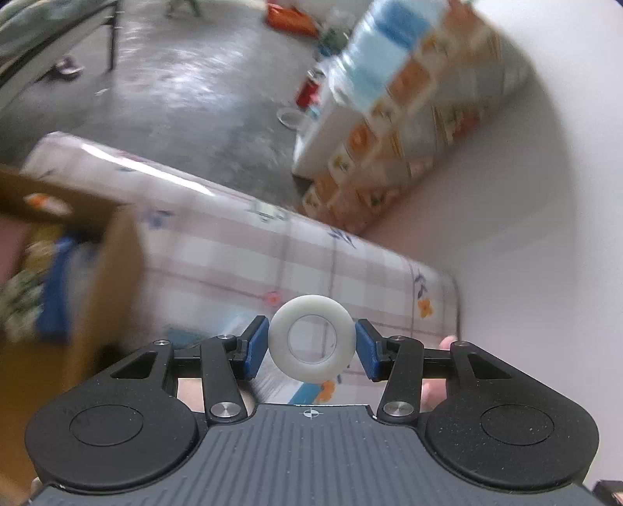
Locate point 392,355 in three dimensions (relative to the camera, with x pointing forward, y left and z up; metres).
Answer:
(0.100, -0.029, -0.036)

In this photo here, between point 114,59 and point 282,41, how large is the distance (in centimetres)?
98.9

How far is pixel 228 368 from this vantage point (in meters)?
0.079

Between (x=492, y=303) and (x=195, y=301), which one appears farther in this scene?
(x=492, y=303)

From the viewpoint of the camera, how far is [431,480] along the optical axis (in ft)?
0.123

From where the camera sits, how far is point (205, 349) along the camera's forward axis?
89mm

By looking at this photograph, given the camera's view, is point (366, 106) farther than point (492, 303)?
Yes

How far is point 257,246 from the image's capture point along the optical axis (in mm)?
362

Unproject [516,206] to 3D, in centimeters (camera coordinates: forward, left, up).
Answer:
(39.5, -34.1, 8.5)

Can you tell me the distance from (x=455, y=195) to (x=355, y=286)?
13.03 inches

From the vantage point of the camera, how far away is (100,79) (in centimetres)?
81.8

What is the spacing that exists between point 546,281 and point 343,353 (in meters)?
0.373

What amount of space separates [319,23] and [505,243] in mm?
1995

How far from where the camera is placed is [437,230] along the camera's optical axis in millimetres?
583

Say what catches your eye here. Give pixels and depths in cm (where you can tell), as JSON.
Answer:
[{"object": "cardboard box", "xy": [113, 280], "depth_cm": 21.6}, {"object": "white ring", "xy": [312, 338]}]

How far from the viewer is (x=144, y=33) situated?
102.6cm

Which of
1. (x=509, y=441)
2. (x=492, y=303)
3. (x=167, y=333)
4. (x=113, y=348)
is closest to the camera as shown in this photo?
(x=509, y=441)

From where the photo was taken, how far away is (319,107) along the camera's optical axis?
803mm
